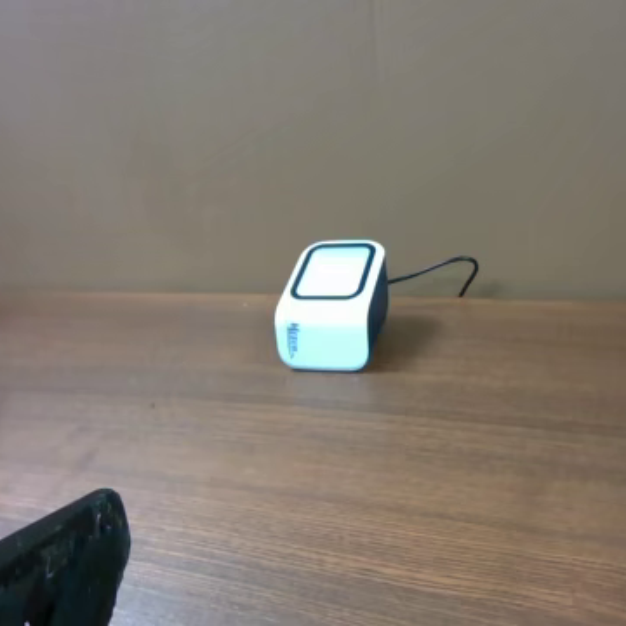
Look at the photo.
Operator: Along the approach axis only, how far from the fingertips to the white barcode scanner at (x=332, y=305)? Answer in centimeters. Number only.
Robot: 39.4
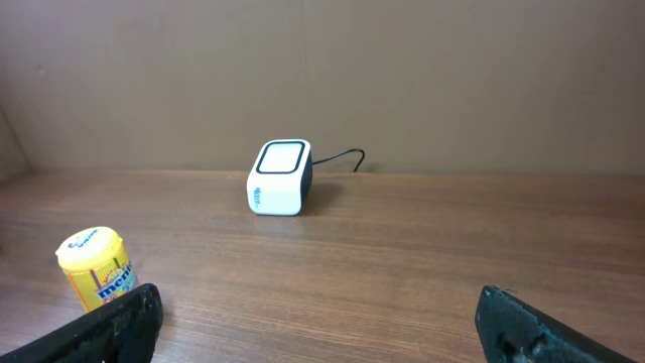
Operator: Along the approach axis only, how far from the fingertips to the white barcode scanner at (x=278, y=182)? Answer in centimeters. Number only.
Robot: 38.6
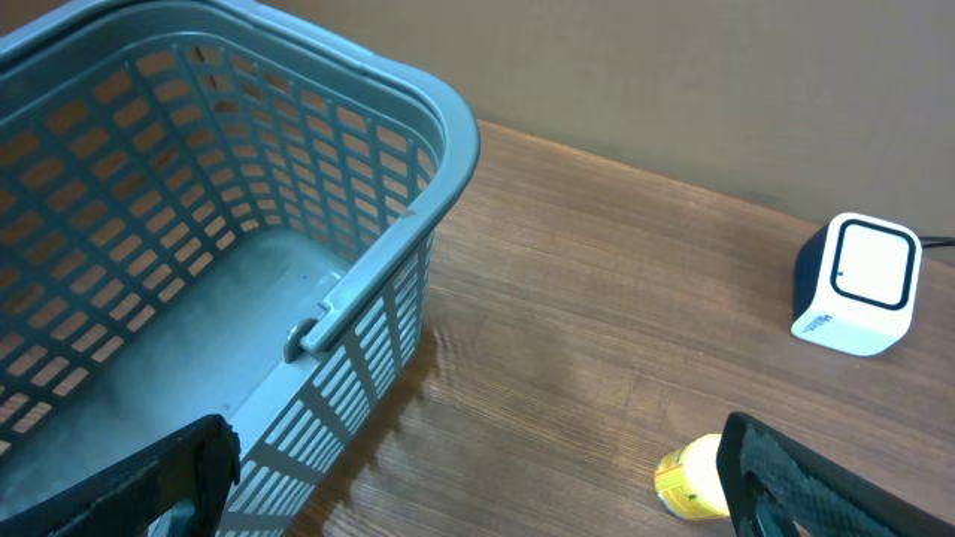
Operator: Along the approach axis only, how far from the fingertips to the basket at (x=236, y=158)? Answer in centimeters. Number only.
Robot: 37.0
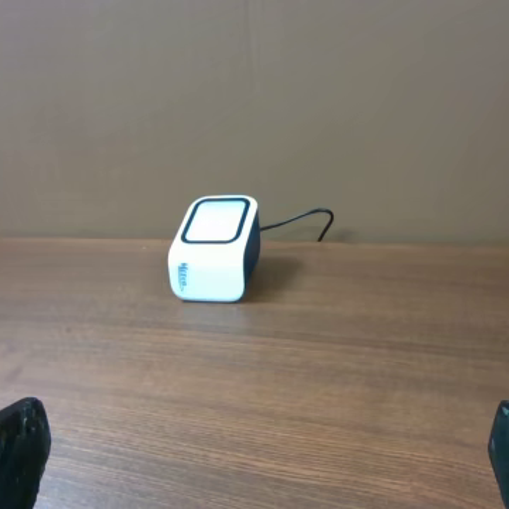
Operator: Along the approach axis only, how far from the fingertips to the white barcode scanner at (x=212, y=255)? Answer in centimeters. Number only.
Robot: 38.6
